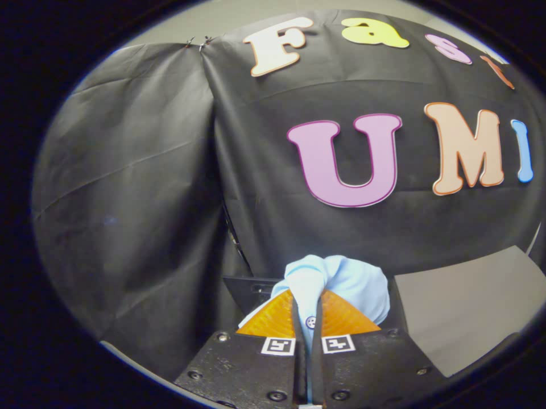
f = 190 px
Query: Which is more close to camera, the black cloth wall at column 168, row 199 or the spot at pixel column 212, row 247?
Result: black cloth wall at column 168, row 199
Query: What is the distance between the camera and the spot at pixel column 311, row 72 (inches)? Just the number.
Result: 15.2
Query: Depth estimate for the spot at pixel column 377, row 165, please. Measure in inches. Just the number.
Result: 16.7
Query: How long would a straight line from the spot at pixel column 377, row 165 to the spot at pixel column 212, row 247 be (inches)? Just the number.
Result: 21.5
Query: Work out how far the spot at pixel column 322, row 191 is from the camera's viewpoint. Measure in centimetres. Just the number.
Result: 51.2
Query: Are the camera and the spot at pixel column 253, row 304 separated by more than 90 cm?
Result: no
